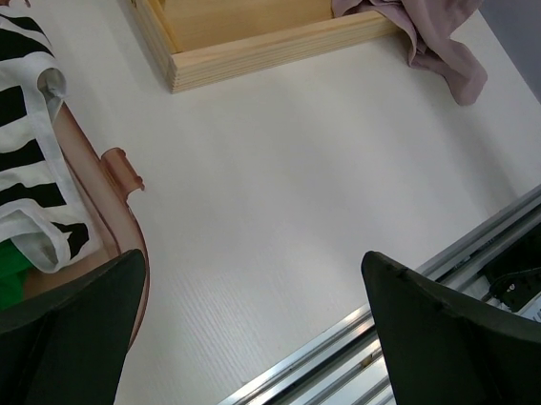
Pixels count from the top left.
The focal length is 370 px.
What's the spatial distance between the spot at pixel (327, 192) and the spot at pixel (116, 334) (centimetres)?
37.1
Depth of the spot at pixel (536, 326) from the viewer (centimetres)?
7.5
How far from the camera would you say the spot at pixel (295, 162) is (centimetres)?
45.9
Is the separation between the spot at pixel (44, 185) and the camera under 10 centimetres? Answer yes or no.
no
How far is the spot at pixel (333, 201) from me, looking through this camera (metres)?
0.461
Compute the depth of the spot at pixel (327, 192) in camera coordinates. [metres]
0.462
